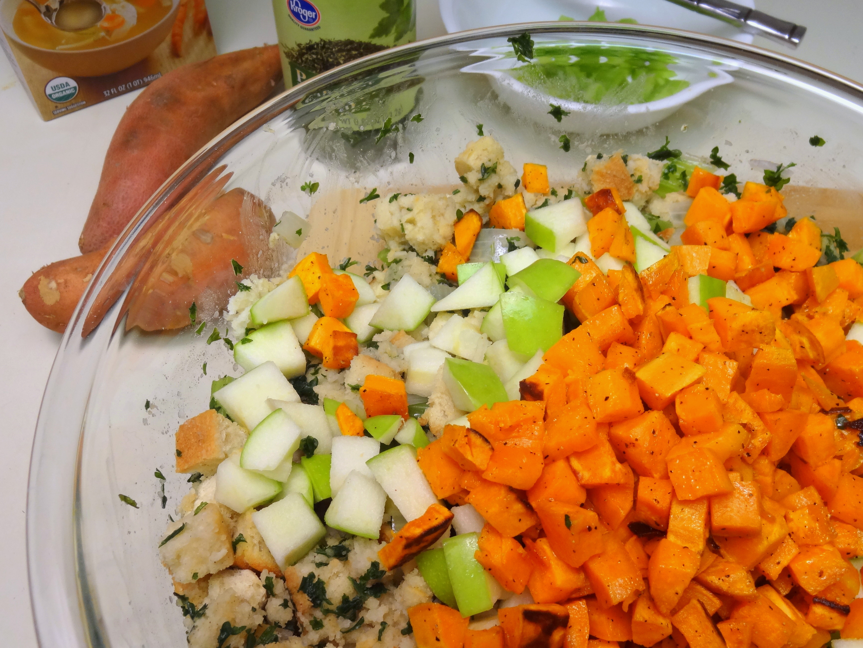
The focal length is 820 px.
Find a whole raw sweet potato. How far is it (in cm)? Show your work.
Pixel: (173, 131)
Edge pixels: (78, 243), (273, 45)
Size in the image = √((273 - 78)² + (243 - 45)²) = 278 px
True size ≈ 13.6 cm
Distance = focal length · true size / size in the image = 820 · 13.6 / 278 = 40.1 cm
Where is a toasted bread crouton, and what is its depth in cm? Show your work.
Pixel: (198, 545)
Edge pixels: (171, 575), (223, 517)
Size in the image = √((223 - 171)² + (575 - 517)²) = 78 px
True size ≈ 2.4 cm
Distance = focal length · true size / size in the image = 820 · 2.4 / 78 = 25.2 cm
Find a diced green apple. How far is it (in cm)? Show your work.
Pixel: (255, 394)
Edge pixels: (224, 409), (286, 379)
Size in the image = √((286 - 224)² + (409 - 379)²) = 69 px
True size ≈ 2.4 cm
Distance = focal length · true size / size in the image = 820 · 2.4 / 69 = 28.5 cm
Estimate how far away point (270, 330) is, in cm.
30.0
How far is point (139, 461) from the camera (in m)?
0.282
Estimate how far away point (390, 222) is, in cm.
32.3
